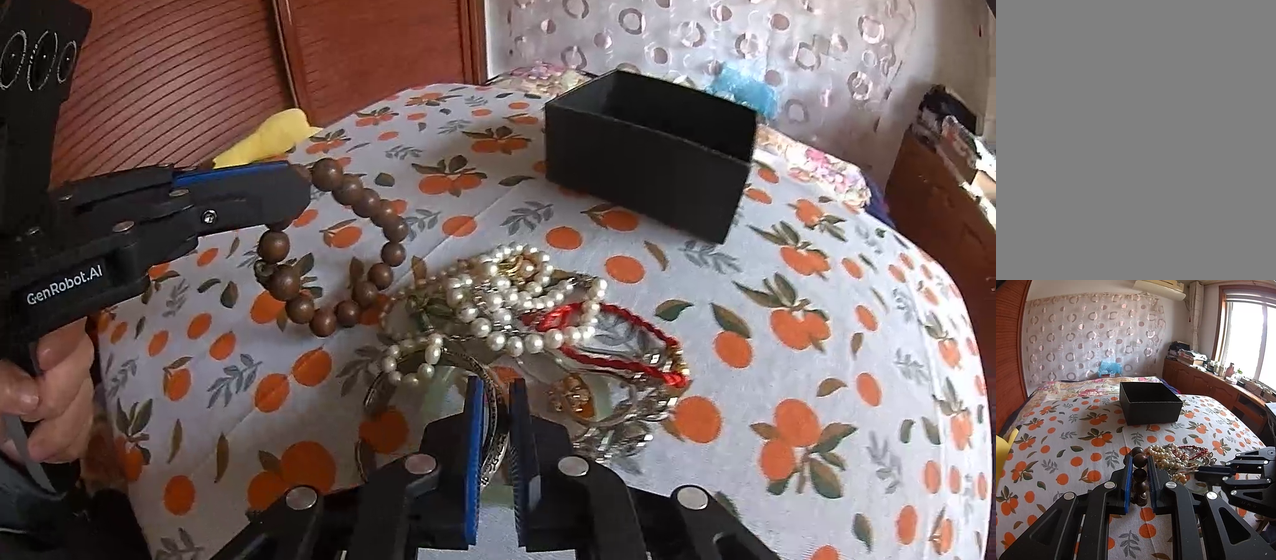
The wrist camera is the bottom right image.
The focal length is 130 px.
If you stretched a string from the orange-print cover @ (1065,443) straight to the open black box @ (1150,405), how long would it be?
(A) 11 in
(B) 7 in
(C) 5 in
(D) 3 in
B
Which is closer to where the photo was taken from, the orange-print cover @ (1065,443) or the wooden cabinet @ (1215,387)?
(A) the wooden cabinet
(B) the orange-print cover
B
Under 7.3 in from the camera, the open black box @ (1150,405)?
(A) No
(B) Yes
A
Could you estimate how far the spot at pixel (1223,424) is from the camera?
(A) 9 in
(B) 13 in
B
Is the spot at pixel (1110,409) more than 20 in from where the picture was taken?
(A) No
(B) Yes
A
